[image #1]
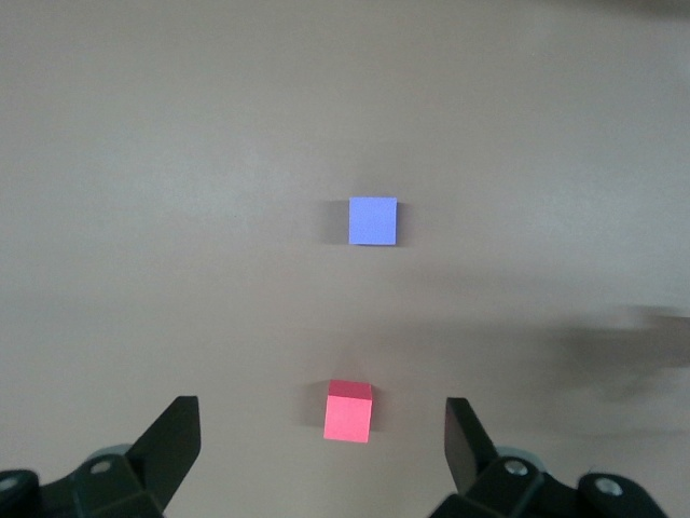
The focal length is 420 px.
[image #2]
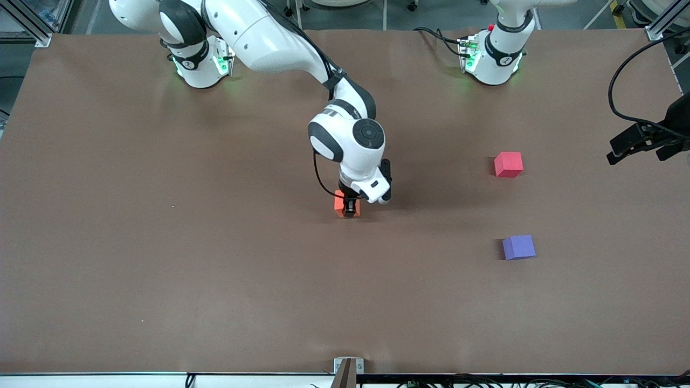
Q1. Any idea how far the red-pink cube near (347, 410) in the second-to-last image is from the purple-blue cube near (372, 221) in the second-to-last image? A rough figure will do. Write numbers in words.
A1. twenty-five centimetres

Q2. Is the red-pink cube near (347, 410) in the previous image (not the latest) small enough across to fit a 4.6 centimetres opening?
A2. no

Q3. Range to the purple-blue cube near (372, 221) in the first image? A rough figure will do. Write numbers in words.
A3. fifty-four centimetres

